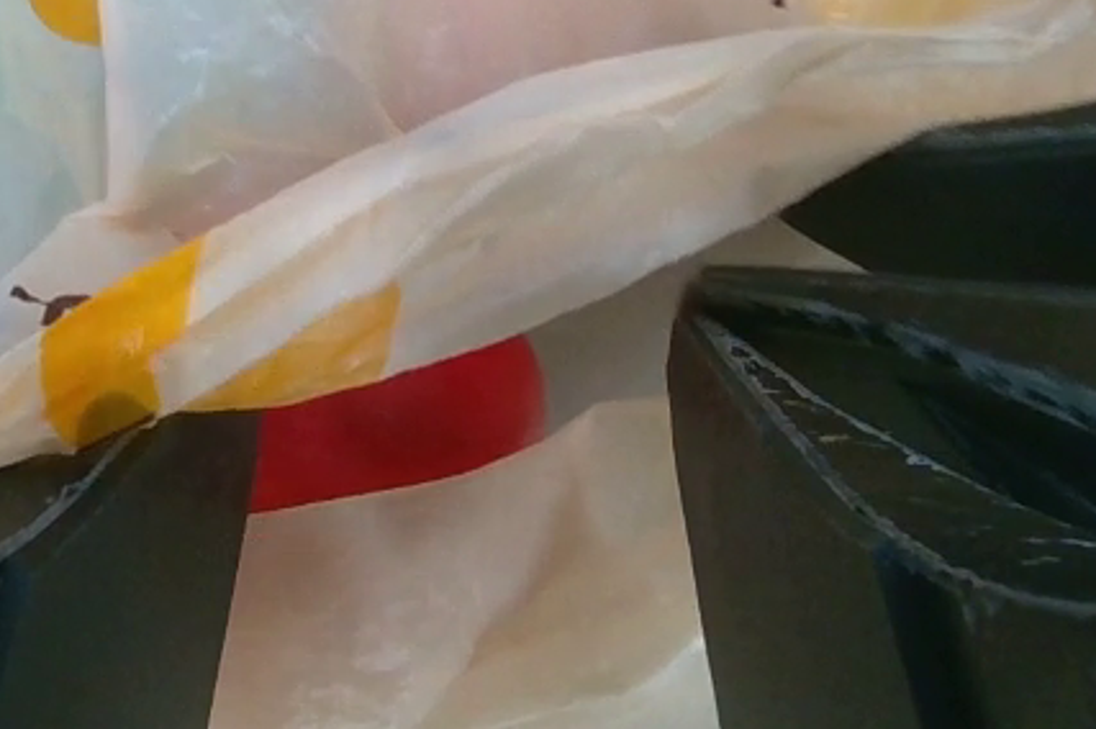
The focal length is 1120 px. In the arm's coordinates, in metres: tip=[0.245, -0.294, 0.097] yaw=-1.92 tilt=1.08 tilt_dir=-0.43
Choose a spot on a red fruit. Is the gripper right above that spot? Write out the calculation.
Red fruit: at (411, 429)
Going straight down, the gripper lands at: (464, 346)
Error right in the picture ≈ -0.006 m
Error up in the picture ≈ -0.011 m
Picture right, in the arm's axes = (cos(yaw), sin(yaw)) = (cos(-1.92), sin(-1.92)) = (-0.342, -0.940)
Picture up, in the arm's axes = (-sin(yaw), cos(yaw)) = (0.940, -0.342)
Move = error right · picture right + error up · picture up = -0.006 · (-0.342, -0.940) + (-0.011) · (0.940, -0.342) = (-0.008, 0.009) m
New position = tip + move = (0.245, -0.294) + (-0.008, 0.009) = (0.237, -0.285) m
Length of the move = √((-0.008)² + 0.009²) = 0.012 m
Lined up (within 0.02 m)? 0.012 < 0.02, so yes
